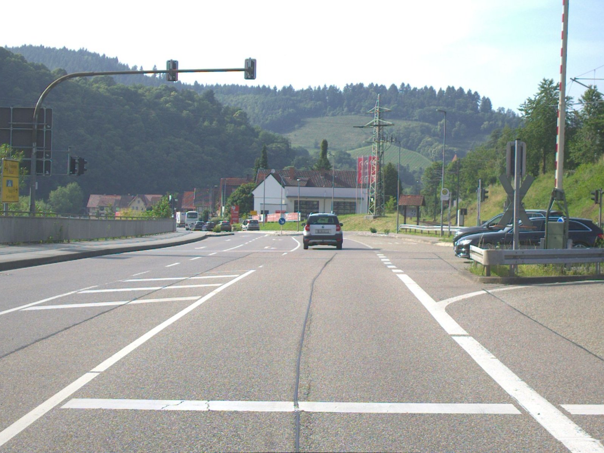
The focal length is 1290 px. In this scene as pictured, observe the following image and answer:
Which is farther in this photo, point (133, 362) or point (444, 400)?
point (133, 362)

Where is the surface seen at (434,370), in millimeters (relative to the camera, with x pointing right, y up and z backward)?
(1251, -1345, -12186)

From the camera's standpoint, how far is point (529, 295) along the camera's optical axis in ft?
75.0

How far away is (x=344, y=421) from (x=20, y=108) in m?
42.1

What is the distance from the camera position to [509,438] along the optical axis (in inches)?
339

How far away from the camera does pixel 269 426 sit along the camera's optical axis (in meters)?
9.02

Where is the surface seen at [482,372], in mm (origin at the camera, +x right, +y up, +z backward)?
(1696, -1360, -12173)

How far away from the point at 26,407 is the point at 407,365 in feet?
13.8

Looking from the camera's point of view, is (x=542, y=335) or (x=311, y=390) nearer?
(x=311, y=390)

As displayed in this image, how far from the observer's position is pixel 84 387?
10790 millimetres

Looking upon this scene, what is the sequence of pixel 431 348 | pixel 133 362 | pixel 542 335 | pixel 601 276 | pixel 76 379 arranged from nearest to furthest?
pixel 76 379
pixel 133 362
pixel 431 348
pixel 542 335
pixel 601 276

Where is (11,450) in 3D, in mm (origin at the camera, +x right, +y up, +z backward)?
(-1801, -1380, -8025)

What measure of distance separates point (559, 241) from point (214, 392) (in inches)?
780

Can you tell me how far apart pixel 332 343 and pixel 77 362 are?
3.31 metres

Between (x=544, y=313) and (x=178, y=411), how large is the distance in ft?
35.2

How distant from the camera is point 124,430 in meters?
8.81

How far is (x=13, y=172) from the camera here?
43.8 metres

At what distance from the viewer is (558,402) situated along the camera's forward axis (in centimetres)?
1026

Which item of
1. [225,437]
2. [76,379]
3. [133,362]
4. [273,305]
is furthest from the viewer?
[273,305]

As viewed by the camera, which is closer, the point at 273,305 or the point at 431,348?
the point at 431,348

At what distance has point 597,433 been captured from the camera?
8.79 m

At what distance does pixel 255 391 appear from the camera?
35.4ft

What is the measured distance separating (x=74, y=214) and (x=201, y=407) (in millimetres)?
44597
